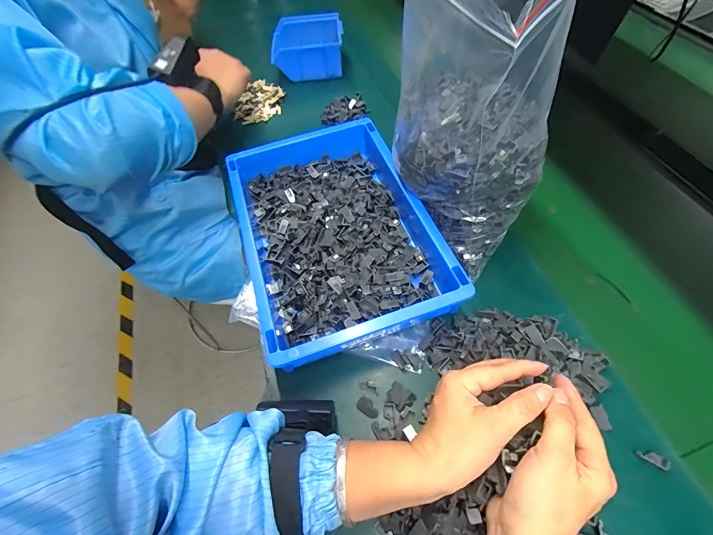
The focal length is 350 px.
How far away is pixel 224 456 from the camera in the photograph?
24.7 cm

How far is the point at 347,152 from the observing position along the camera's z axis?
0.52m

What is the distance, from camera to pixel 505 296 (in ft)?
1.35

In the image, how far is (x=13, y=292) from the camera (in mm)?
1379

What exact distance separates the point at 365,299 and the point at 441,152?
0.17 m

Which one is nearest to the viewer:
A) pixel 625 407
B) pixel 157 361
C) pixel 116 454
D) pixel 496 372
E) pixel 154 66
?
pixel 116 454

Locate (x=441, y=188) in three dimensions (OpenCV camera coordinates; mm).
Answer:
(89, -82, 364)

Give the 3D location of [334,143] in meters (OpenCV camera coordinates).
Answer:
(-0.033, -0.179, 0.504)

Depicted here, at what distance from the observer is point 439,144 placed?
354 mm

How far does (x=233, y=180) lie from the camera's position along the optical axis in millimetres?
455

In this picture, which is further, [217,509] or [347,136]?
[347,136]

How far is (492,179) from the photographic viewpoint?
13.32 inches

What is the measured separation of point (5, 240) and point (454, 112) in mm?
1806

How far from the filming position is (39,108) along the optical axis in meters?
0.33

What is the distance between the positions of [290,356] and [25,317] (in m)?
1.64

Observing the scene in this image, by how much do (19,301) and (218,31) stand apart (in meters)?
1.36

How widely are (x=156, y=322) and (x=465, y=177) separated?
1244 millimetres

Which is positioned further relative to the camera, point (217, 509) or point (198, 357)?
point (198, 357)

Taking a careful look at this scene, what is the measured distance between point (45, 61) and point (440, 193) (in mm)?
410

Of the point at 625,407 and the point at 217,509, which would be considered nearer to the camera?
the point at 217,509

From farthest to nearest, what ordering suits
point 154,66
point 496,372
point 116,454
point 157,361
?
point 157,361 > point 154,66 > point 496,372 > point 116,454

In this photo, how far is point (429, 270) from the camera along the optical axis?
40.8 centimetres

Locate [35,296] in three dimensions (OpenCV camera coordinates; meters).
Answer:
(-1.295, 0.119, 1.404)
